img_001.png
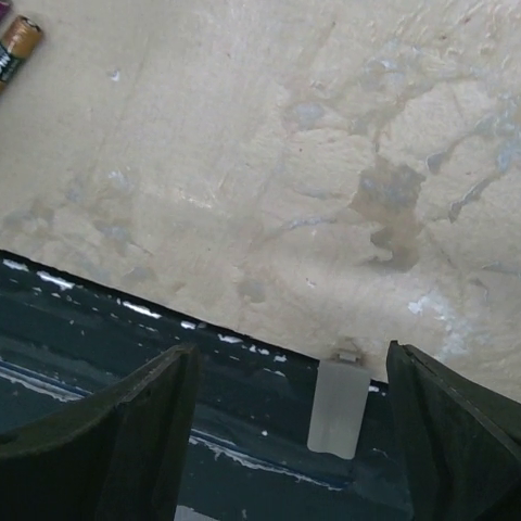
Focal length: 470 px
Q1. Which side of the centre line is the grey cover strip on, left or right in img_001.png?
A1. Right

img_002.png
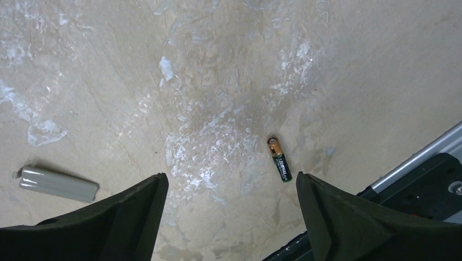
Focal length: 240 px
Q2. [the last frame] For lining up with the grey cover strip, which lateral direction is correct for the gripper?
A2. Left

